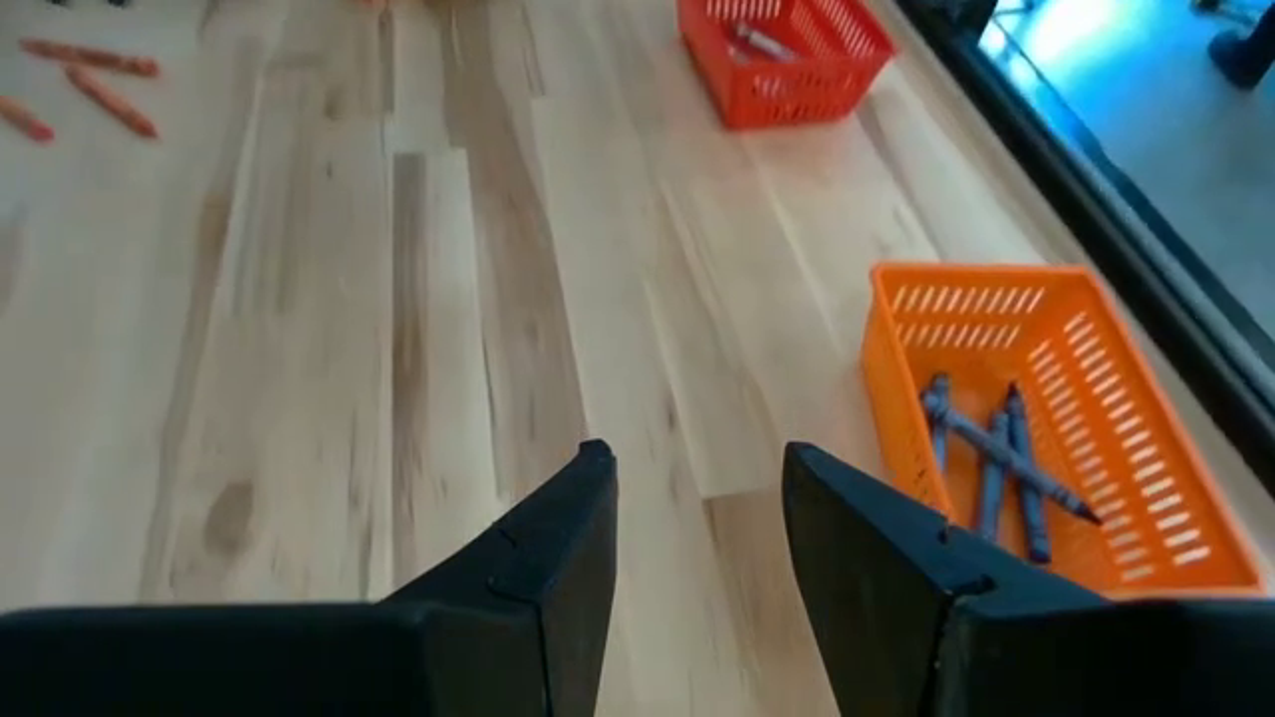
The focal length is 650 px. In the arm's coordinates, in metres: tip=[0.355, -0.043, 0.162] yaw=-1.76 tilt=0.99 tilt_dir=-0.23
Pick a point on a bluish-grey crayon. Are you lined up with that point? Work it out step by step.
Bluish-grey crayon: at (1020, 439)
Going straight down, the gripper lands at: (649, 666)
Error right in the picture ≈ 0.176 m
Error up in the picture ≈ 0.099 m
Picture right, in the arm's axes = (cos(yaw), sin(yaw)) = (cos(-1.76), sin(-1.76)) = (-0.188, -0.982)
Picture up, in the arm's axes = (-sin(yaw), cos(yaw)) = (0.982, -0.188)
Move = error right · picture right + error up · picture up = 0.176 · (-0.188, -0.982) + 0.099 · (0.982, -0.188) = (0.064, -0.191) m
New position = tip + move = (0.355, -0.043) + (0.064, -0.191) = (0.419, -0.234) m
Distance to move = √(0.064² + (-0.191)²) = 0.201 m
Lined up (within 0.02 m)? 0.201 ≥ 0.02, so no
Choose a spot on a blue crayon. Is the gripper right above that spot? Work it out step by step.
Blue crayon: at (993, 471)
Going straight down, the gripper lands at: (649, 666)
Error right in the picture ≈ 0.156 m
Error up in the picture ≈ 0.082 m
Picture right, in the arm's axes = (cos(yaw), sin(yaw)) = (cos(-1.76), sin(-1.76)) = (-0.188, -0.982)
Picture up, in the arm's axes = (-sin(yaw), cos(yaw)) = (0.982, -0.188)
Move = error right · picture right + error up · picture up = 0.156 · (-0.188, -0.982) + 0.082 · (0.982, -0.188) = (0.051, -0.169) m
New position = tip + move = (0.355, -0.043) + (0.051, -0.169) = (0.406, -0.212) m
Distance to move = √(0.051² + (-0.169)²) = 0.177 m
Lined up (within 0.02 m)? 0.177 ≥ 0.02, so no
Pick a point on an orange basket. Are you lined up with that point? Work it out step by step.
Orange basket: at (999, 325)
Going straight down, the gripper lands at: (649, 666)
Error right in the picture ≈ 0.174 m
Error up in the picture ≈ 0.154 m
Picture right, in the arm's axes = (cos(yaw), sin(yaw)) = (cos(-1.76), sin(-1.76)) = (-0.188, -0.982)
Picture up, in the arm's axes = (-sin(yaw), cos(yaw)) = (0.982, -0.188)
Move = error right · picture right + error up · picture up = 0.174 · (-0.188, -0.982) + 0.154 · (0.982, -0.188) = (0.119, -0.200) m
New position = tip + move = (0.355, -0.043) + (0.119, -0.200) = (0.474, -0.243) m
Distance to move = √(0.119² + (-0.200)²) = 0.233 m
Lined up (within 0.02 m)? 0.233 ≥ 0.02, so no
